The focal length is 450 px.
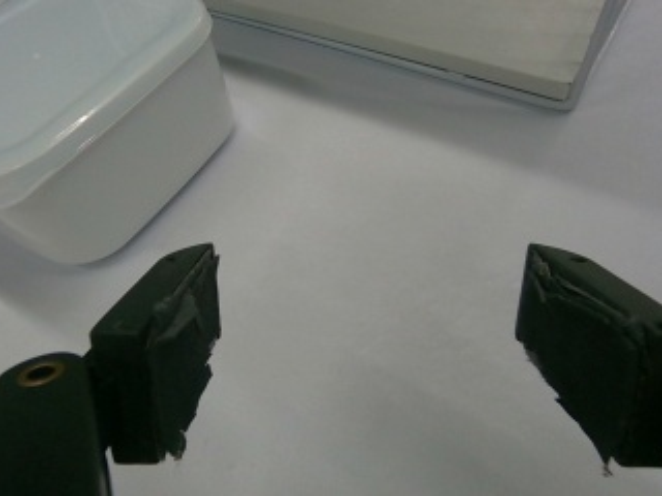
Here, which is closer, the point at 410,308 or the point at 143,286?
the point at 143,286

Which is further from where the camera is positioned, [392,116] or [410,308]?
[392,116]

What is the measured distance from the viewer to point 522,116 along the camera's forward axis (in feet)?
0.720

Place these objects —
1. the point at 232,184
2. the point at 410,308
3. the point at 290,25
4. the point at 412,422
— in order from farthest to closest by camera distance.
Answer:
the point at 290,25
the point at 232,184
the point at 410,308
the point at 412,422

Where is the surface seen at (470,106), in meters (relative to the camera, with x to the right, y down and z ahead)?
(0.071, -0.072, 0.227)

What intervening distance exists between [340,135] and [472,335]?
0.119m

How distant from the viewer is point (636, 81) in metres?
0.225

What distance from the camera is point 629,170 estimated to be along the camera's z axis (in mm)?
194

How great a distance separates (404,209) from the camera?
0.196 meters

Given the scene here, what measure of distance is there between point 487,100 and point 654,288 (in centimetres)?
11.8

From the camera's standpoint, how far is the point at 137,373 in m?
0.066

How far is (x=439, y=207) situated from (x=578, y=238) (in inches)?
2.20

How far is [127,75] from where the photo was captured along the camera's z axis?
167mm

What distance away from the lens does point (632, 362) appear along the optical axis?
6.6cm

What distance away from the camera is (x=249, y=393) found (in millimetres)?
159

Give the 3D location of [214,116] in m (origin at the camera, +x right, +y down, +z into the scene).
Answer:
(-0.056, -0.063, 0.216)

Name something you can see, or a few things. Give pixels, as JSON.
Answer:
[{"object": "container", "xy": [48, 114]}]

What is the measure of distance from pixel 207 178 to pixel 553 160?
162 mm
